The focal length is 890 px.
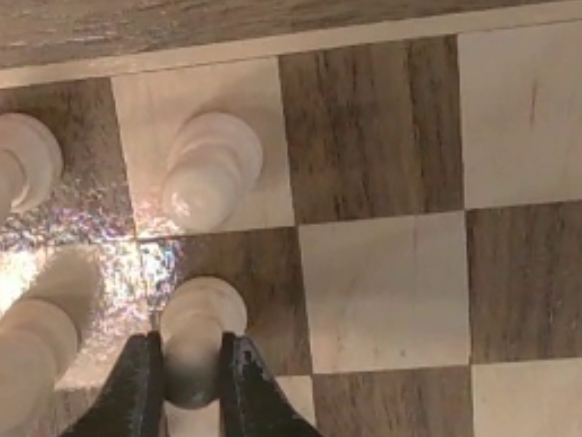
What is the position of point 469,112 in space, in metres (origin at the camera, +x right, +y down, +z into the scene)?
(0.030, -0.018, 0.154)

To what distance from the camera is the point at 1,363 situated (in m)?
0.15

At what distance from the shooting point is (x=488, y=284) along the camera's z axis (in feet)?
0.54

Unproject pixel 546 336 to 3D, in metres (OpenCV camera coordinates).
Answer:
(0.047, 0.022, 0.167)

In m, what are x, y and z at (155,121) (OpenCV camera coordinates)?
(-0.024, -0.017, 0.156)

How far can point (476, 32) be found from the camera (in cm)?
15.0

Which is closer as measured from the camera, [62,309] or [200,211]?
[200,211]

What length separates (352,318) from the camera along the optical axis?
167mm

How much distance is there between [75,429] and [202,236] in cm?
7.0

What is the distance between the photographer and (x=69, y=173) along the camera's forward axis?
0.16 meters

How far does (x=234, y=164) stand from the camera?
0.14 m

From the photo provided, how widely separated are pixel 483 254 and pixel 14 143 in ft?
0.28

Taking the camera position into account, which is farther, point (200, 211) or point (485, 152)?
point (485, 152)

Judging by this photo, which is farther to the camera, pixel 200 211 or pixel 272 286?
pixel 272 286

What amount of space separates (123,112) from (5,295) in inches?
1.76

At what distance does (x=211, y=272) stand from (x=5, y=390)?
0.04 meters

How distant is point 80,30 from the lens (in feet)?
0.50

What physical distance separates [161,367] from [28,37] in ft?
0.21

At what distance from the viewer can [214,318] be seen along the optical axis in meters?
0.15

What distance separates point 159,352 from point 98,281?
4.2 centimetres

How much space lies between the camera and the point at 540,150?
0.16 meters
